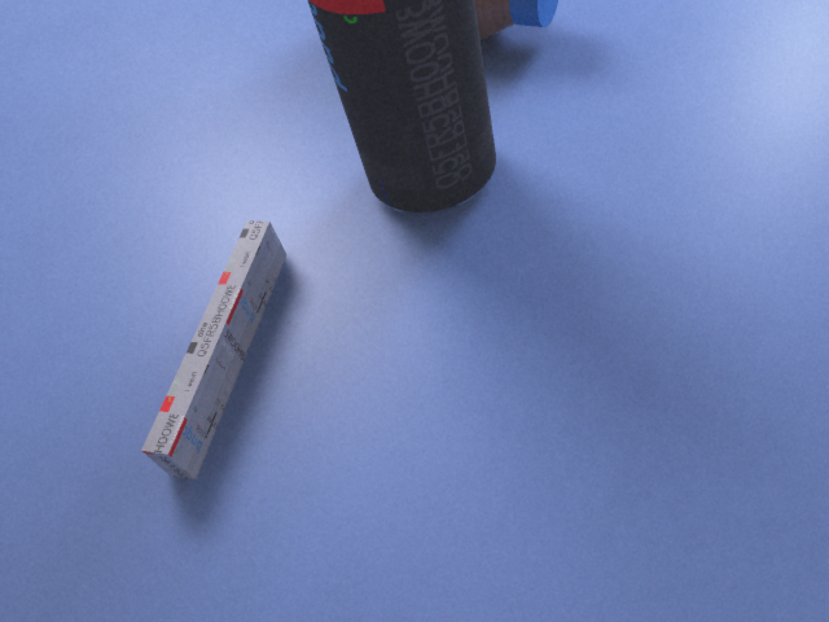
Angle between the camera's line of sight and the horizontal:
52 deg
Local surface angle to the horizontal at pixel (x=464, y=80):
90 deg
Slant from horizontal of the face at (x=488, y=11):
90 deg
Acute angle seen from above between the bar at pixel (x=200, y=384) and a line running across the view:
77 deg
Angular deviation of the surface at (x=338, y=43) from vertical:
0 deg
